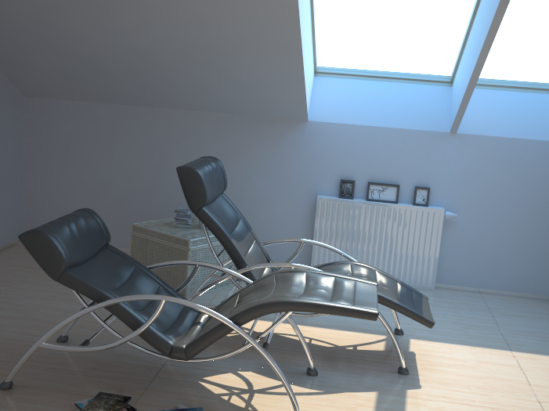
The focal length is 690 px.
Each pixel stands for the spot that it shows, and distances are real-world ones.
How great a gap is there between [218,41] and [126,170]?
2071 mm

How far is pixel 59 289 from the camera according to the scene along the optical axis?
5.81m

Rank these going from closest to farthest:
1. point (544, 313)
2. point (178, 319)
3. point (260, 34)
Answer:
point (178, 319) → point (260, 34) → point (544, 313)

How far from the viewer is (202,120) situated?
22.3 ft

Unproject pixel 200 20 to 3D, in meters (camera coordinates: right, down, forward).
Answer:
(-0.55, -1.39, 5.23)

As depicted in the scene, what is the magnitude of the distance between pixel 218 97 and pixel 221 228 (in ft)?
6.86

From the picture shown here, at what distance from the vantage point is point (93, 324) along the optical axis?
5.08 m

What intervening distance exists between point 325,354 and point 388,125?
258 cm

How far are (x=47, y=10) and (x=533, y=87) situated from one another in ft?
14.4

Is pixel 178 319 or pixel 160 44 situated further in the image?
pixel 160 44

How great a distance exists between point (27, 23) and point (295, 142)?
261 cm

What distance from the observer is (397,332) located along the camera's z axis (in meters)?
5.37

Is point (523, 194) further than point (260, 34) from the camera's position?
Yes

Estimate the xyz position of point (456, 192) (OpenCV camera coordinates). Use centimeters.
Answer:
(172, -12, 659)

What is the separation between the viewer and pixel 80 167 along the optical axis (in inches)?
278

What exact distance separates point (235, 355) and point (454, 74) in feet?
11.5

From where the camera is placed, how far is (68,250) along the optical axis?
3942 mm

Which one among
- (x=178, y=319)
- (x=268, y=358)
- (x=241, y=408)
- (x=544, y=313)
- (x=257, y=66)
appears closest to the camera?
(x=268, y=358)

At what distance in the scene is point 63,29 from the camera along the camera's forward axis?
18.4ft

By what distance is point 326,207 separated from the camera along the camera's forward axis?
21.8 ft

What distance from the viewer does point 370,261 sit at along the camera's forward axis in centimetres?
669

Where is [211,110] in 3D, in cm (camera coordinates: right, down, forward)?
(-62, -92, 674)

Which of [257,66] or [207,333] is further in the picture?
[257,66]
